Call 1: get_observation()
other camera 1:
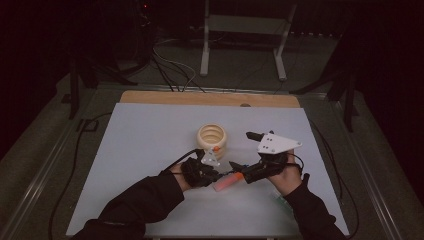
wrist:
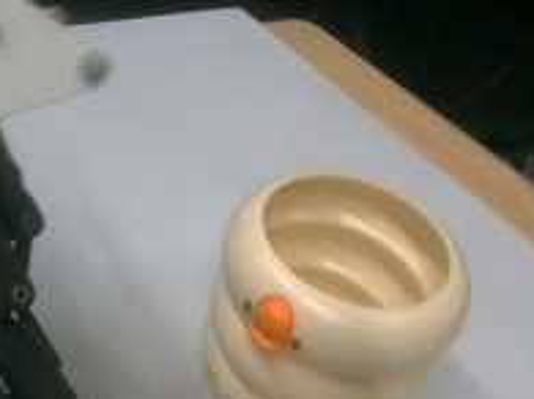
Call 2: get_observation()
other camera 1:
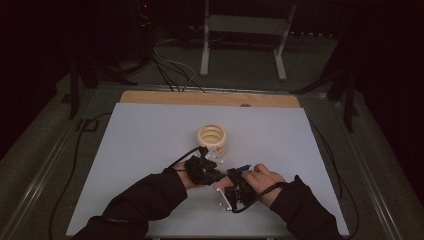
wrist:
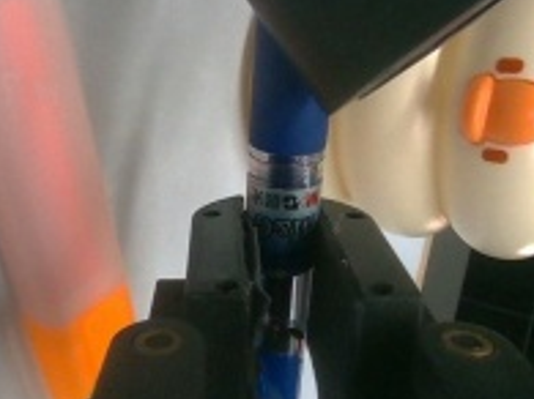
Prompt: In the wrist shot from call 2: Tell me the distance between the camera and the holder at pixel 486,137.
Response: I'd estimate 6.2 inches.

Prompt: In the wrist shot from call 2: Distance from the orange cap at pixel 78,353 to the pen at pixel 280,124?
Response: Roughly 3.4 inches.

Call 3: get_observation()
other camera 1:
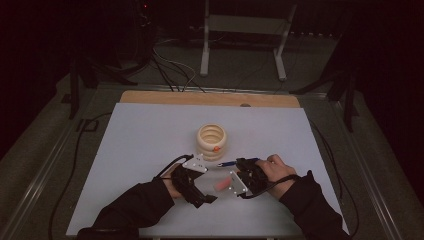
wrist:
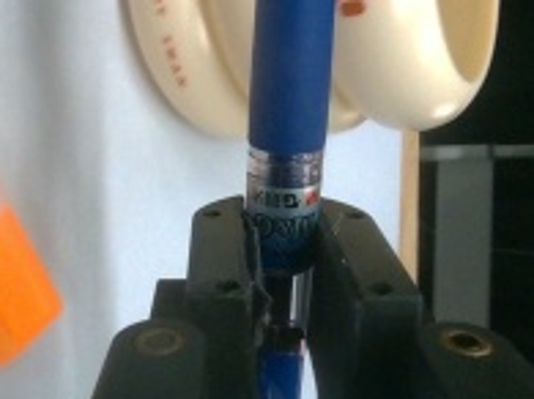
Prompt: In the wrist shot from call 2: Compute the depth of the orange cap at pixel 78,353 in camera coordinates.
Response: Looks like 5.4 inches.

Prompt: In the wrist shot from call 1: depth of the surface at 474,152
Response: It's roughly 21.8 inches from the lens.

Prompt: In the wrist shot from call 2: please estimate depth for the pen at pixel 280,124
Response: Maybe 3.2 inches.

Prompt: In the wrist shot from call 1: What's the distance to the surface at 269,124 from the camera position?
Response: That's 18.9 inches.

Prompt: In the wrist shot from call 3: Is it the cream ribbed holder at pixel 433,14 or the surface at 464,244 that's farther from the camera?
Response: That would be the surface at 464,244.

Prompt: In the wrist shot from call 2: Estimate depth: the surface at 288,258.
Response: It's about 3.6 inches away.

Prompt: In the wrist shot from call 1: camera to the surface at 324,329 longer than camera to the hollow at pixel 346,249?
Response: No.

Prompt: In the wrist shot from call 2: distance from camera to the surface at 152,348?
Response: About 2.7 inches from the camera.

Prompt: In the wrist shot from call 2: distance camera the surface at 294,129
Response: Roughly 3.1 inches from the viewpoint.

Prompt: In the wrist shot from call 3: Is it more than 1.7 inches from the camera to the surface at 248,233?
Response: Yes.

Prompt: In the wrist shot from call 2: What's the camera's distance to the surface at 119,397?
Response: Depth: 2.3 inches.

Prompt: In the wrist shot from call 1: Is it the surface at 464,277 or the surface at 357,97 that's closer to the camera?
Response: It looks like the surface at 464,277 is nearer.

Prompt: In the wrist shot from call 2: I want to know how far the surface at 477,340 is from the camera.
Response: 2.8 inches, roughly.

